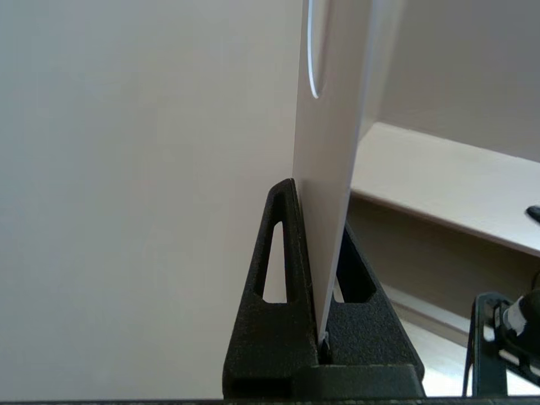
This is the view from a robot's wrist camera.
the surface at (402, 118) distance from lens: 1.158 meters
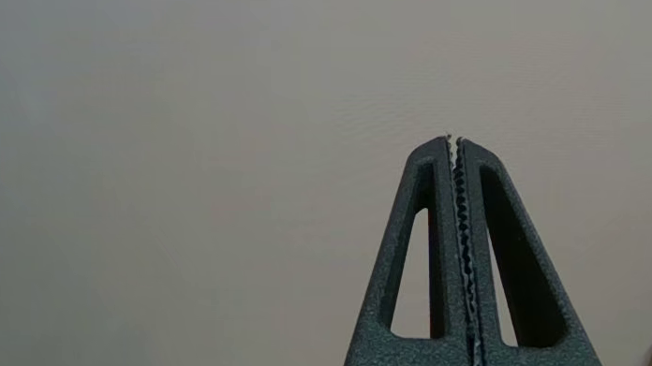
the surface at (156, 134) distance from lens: 0.580 meters
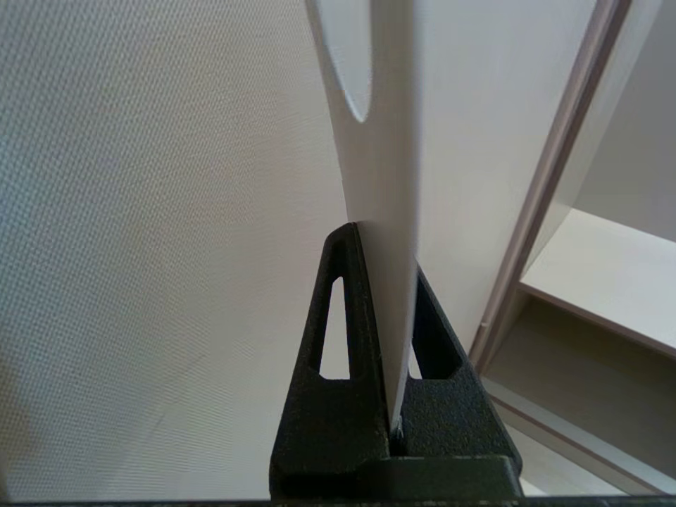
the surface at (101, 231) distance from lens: 0.150 meters
